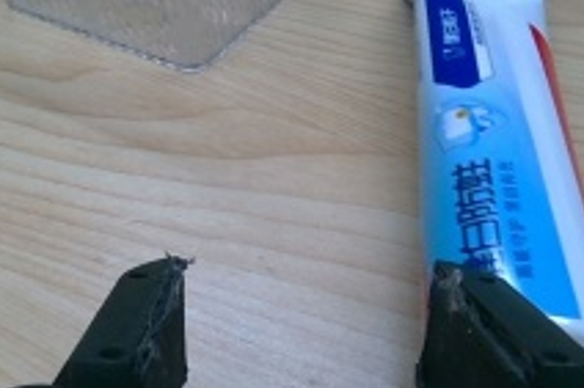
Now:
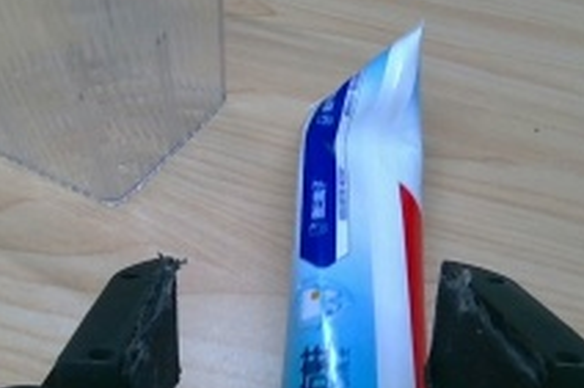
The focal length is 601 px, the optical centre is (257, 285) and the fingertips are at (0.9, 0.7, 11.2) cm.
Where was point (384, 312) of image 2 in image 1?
[539, 131]
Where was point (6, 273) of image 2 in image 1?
[82, 138]
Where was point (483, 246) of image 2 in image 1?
out of view
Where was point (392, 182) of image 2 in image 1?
[522, 22]
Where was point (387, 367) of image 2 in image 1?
[555, 181]
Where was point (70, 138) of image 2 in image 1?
[140, 11]
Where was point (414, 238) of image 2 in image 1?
[551, 72]
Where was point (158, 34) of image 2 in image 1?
out of view
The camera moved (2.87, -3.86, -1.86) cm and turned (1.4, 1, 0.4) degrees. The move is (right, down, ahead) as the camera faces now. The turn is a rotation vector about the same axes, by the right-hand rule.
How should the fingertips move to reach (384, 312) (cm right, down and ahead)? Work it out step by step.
Same point in image 1: (539, 131)
Lens distortion: small
Corrected for the turn = (539, 131) rotated by (-1.4, -1, -0.4) degrees = (524, 146)
Disparity in y = 146 - 312 = -166 px
Pixels from centre = 146 - 285 = -139 px
Depth = (focal length × move down - pixels from centre × move ahead) / disparity = (601 × (-3.86) - (-139) × (-1.86)) / (-166) = (-2319.86 - 258.54) / (-166) = -2578.4 / (-166) = 15.5 cm
Right of the camera = (x - centre x) × depth / focal length = (384 - 257) × 15.5 / 601 = 3.3 cm
Down from the camera = (y - centre y) × depth / focal length = (312 - 285) × 15.5 / 601 = 0.7 cm
From the fingertips = (right, down, depth) - fingertips = (3.3, 0.7, 15.5) - (0.9, 0.7, 11.2) = (2.4, 0.0, 4.3) cm
Would closing now pinch that exact spot? no
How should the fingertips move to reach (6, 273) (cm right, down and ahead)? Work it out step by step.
Same point in image 1: (82, 138)
Lens distortion: small
Corrected for the turn = (82, 138) rotated by (-1.4, -1, -0.4) degrees = (71, 154)
Disparity in y = 154 - 273 = -119 px
Pixels from centre = 154 - 285 = -131 px
Depth = (focal length × move down - pixels from centre × move ahead) / disparity = (601 × (-3.86) - (-131) × (-1.86)) / (-119) = (-2319.86 - 243.66) / (-119) = -2563.52 / (-119) = 21.5 cm
Right of the camera = (x - centre x) × depth / focal length = (6 - 257) × 21.5 / 601 = -9.0 cm
Down from the camera = (y - centre y) × depth / focal length = (273 - 285) × 21.5 / 601 = -0.4 cm
From the fingertips = (right, down, depth) - fingertips = (-9.0, -0.4, 21.5) - (0.9, 0.7, 11.2) = (-9.9, -1.1, 10.3) cm
Would closing now pinch that exact spot? no
